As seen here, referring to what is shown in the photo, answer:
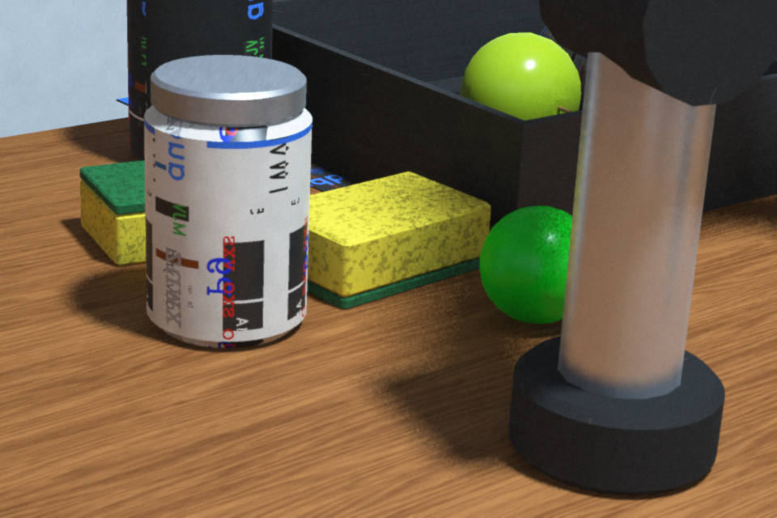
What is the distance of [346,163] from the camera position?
940mm

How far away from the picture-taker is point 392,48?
1.117 meters

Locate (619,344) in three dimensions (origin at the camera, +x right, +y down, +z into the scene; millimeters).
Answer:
(89, 33, 601)

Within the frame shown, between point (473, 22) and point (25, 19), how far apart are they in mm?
1415

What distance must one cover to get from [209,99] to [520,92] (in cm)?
32.1

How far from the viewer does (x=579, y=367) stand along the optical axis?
0.614 metres

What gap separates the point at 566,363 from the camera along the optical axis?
0.622 m

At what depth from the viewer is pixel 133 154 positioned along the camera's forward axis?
94.6cm

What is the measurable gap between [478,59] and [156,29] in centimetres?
20.1

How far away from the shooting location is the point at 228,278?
69.8 centimetres

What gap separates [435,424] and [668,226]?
0.138 meters

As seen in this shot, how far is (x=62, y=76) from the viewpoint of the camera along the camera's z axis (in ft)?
8.149

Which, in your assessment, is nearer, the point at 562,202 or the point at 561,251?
the point at 561,251

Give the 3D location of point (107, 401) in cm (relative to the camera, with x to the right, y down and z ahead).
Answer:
(-11.9, 6.0, 66.3)

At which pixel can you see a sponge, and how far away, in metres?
(391, 238), 0.769 metres

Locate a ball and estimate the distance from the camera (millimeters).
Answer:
[528, 264], 726 millimeters

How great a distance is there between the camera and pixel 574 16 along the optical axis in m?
0.574

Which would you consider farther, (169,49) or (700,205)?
(169,49)

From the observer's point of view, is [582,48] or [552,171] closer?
[582,48]
